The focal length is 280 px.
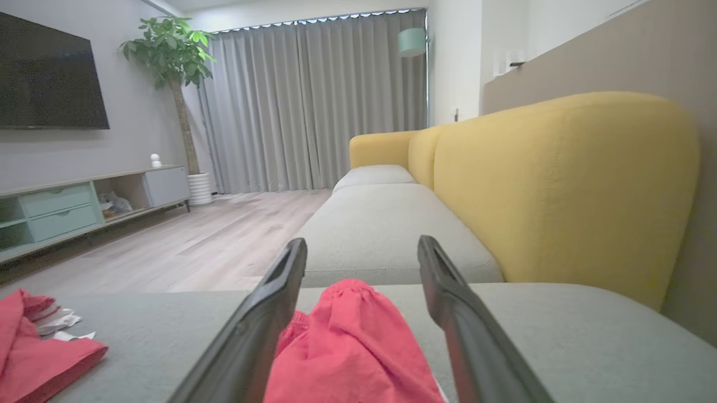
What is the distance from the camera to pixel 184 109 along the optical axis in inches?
119.15

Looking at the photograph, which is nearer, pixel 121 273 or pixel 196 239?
pixel 121 273

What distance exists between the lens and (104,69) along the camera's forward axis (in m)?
2.320

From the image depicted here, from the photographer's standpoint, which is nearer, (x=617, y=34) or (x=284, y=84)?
(x=617, y=34)

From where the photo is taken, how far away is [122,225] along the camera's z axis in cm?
251.4

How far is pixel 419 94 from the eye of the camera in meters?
3.415

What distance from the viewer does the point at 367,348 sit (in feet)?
0.768

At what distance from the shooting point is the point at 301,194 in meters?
3.488

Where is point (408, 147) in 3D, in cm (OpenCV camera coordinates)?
(48.4, -75.3, 271.2)

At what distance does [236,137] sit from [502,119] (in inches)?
146.09

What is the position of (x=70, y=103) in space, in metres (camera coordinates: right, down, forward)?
(-2.157, -0.906, 1.955)

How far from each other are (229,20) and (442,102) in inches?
111.02

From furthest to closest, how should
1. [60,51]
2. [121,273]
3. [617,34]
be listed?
[60,51] → [121,273] → [617,34]

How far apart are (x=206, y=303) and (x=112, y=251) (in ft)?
6.686

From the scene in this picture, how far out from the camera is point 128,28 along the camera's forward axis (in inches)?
101.09

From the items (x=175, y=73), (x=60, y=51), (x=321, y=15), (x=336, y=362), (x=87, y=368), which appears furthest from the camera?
(x=321, y=15)

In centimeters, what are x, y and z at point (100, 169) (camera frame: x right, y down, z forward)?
(-219.6, -46.6, 227.2)

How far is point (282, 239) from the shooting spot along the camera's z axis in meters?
1.852

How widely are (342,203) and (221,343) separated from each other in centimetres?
106.8

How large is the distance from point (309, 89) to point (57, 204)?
273.7 centimetres

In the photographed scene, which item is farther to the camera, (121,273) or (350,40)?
(350,40)

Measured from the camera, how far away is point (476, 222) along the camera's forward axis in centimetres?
83.4

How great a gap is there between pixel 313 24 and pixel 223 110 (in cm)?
158.7
